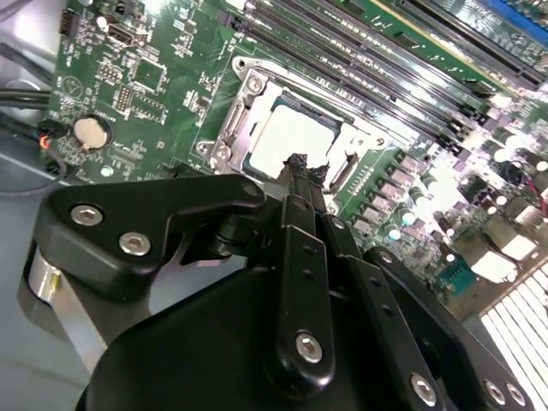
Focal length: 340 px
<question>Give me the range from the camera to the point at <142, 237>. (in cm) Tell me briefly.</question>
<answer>Seen from the camera, the point at <142, 237> lies at a depth of 7.3 centimeters.</answer>
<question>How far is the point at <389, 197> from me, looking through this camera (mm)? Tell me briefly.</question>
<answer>The point at <389, 197> sits 222 millimeters from the camera.</answer>
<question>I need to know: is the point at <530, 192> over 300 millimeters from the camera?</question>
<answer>No.</answer>
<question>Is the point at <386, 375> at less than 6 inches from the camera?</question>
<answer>Yes.</answer>
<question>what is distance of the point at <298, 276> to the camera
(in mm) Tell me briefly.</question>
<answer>From the lens, the point at <298, 276> is about 79 millimeters away.</answer>
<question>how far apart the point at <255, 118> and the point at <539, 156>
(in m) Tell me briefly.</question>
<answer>Measured point to point, the point at <255, 118> and the point at <539, 156> are 0.175 meters apart.</answer>
